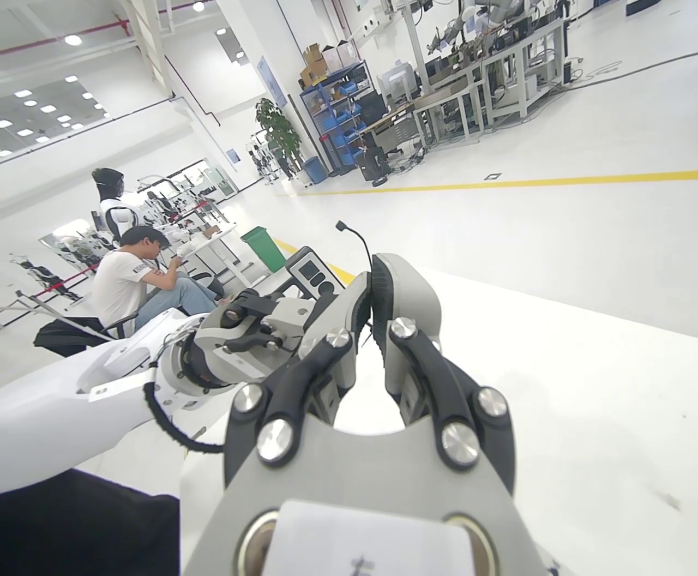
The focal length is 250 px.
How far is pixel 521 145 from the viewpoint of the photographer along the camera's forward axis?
2.538 meters

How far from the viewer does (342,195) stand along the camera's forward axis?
395.0cm

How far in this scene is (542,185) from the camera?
1.859m

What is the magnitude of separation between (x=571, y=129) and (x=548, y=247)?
180.9cm

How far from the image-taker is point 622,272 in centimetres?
108.7

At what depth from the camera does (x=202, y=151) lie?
5.490 metres

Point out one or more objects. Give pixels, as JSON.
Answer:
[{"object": "zip tie", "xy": [341, 226]}]

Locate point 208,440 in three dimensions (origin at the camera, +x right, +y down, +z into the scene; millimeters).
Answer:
(-298, 315, 448)

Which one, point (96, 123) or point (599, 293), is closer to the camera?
point (599, 293)

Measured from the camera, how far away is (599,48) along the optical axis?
3697 millimetres

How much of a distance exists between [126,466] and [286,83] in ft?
17.514

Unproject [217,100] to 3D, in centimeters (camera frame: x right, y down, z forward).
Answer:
(-334.8, -372.7, 534.7)

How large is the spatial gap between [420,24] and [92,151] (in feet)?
19.970

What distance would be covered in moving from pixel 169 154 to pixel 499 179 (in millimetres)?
6385

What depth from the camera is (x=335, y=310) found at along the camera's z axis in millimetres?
100

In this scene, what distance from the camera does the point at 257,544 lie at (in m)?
0.045

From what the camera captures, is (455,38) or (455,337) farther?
(455,38)

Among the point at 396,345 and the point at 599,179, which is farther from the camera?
the point at 599,179
